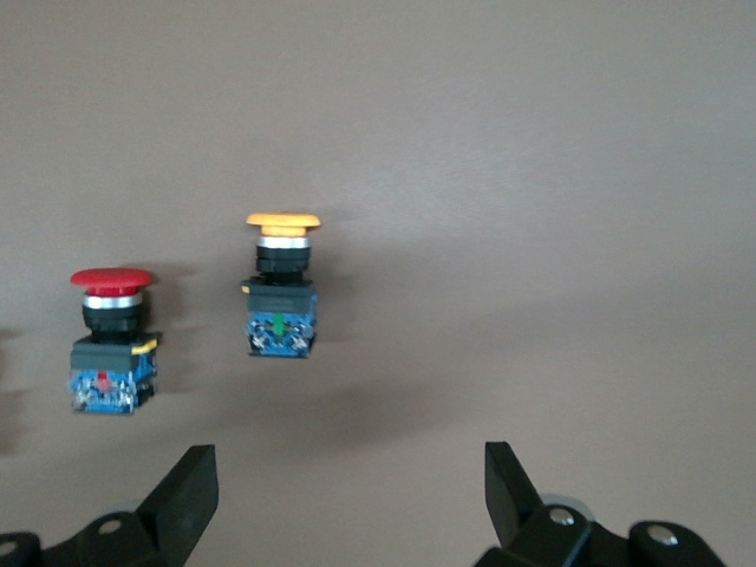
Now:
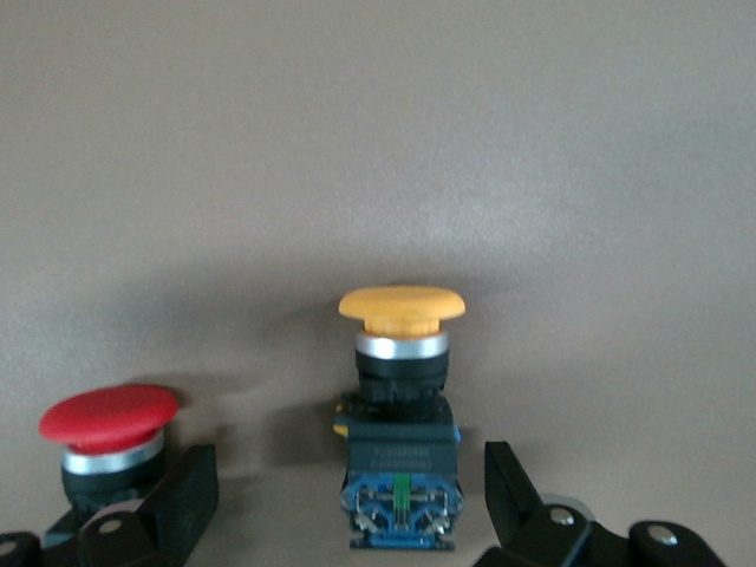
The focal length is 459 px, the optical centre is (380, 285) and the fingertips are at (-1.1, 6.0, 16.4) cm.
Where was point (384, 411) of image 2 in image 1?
[269, 278]
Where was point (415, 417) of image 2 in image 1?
[288, 283]
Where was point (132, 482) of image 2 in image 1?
[127, 316]
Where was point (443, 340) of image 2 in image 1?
[307, 240]
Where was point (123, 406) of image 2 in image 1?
[120, 274]
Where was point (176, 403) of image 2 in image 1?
[151, 278]
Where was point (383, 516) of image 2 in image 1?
[267, 338]
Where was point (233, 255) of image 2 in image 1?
[187, 189]
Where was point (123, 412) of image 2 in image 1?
[120, 276]
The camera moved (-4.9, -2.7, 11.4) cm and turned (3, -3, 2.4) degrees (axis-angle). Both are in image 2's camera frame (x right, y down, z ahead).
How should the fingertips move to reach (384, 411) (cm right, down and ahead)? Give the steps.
Same point in image 1: (269, 278)
Lens distortion: small
With the camera's turn undone = (269, 278) rotated by (-3, 3, -2.4) degrees = (294, 306)
Parallax in y = 306 - 411 = -105 px
Pixels from centre = 306 - 285 = 21 px
Depth = (focal length × move down - pixels from centre × move ahead) / parallax = (459 × (-2.7) - 21 × 11.4) / (-105) = (-1239.3 - 239.4) / (-105) = -1478.7 / (-105) = 14.1 cm
Right of the camera = (x - centre x) × depth / focal length = (384 - 380) × 14.1 / 459 = 0.1 cm
Down from the camera = (y - centre y) × depth / focal length = (411 - 285) × 14.1 / 459 = 3.9 cm
From the fingertips = (right, down, depth) - fingertips = (0.1, 3.9, 14.1) - (-1.1, 6.0, 16.4) = (1.2, -2.1, -2.3) cm
Between the fingers? no
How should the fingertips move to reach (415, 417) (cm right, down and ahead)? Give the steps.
Same point in image 1: (288, 283)
Lens distortion: small
With the camera's turn undone = (288, 283) rotated by (-3, 3, -2.4) degrees = (313, 310)
Parallax in y = 310 - 417 = -107 px
Pixels from centre = 310 - 285 = 25 px
Depth = (focal length × move down - pixels from centre × move ahead) / parallax = (459 × (-2.7) - 25 × 11.4) / (-107) = (-1239.3 - 285) / (-107) = -1524.3 / (-107) = 14.2 cm
Right of the camera = (x - centre x) × depth / focal length = (415 - 380) × 14.2 / 459 = 1.1 cm
Down from the camera = (y - centre y) × depth / focal length = (417 - 285) × 14.2 / 459 = 4.1 cm
From the fingertips = (right, down, depth) - fingertips = (1.1, 4.1, 14.2) - (-1.1, 6.0, 16.4) = (2.2, -1.9, -2.2) cm
Between the fingers? no
